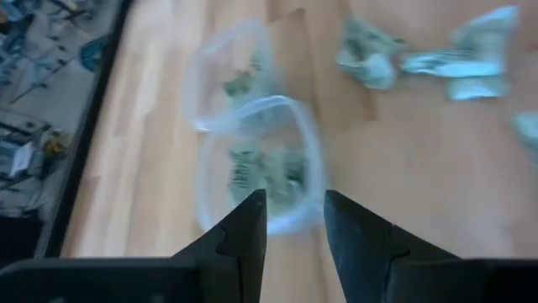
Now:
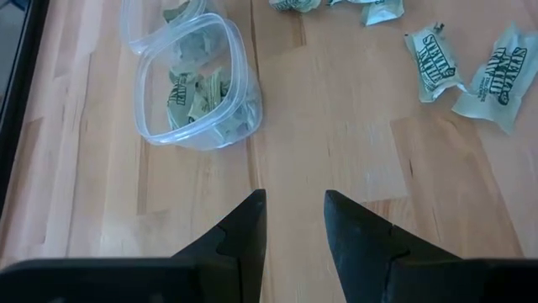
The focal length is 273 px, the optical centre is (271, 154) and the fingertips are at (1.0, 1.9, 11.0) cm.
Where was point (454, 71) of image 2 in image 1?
out of view
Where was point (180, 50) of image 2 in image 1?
[243, 128]
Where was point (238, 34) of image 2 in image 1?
[309, 118]
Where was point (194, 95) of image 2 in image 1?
[257, 176]
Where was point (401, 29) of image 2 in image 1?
[503, 108]
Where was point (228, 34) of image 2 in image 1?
[299, 118]
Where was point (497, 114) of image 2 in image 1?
out of view
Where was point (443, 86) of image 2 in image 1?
out of view
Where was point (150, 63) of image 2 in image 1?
[212, 142]
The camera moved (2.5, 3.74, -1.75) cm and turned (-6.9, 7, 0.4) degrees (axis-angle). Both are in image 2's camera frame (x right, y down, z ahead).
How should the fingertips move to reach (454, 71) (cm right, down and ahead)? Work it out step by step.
Match in image 1: out of view, so can't triangulate
Depth: about 15.5 cm
Right of the camera = (x - centre x) * depth / focal length = (454 - 271) * 15.5 / 273 = 10.4 cm
Down from the camera = (y - centre y) * depth / focal length = (71 - 154) * 15.5 / 273 = -4.7 cm
From the fingertips = (right, down, depth) - fingertips = (10.4, -4.7, 15.5) - (1.0, 1.9, 11.0) = (9.4, -6.6, 4.5) cm
Is that point where the fingertips would close? no
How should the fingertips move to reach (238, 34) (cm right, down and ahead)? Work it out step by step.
Match in image 1: (309, 118)
Lens distortion: small
Corrected for the turn = (309, 118) rotated by (6.9, -7, -0.4) degrees = (275, 84)
Parallax in y = 84 - 34 = 50 px
Pixels from centre = 84 - 154 = -70 px
Depth = (focal length * move down - pixels from centre * move ahead) / parallax = (273 * 3.74 - (-70) * (-1.75)) / 50 = (1021.02 - 122.5) / 50 = 898.52 / 50 = 18.0 cm
Right of the camera = (x - centre x) * depth / focal length = (238 - 271) * 18.0 / 273 = -2.2 cm
Down from the camera = (y - centre y) * depth / focal length = (34 - 154) * 18.0 / 273 = -7.9 cm
From the fingertips = (right, down, depth) - fingertips = (-2.2, -7.9, 18.0) - (1.0, 1.9, 11.0) = (-3.2, -9.8, 7.0) cm
Is that point where the fingertips would close? no
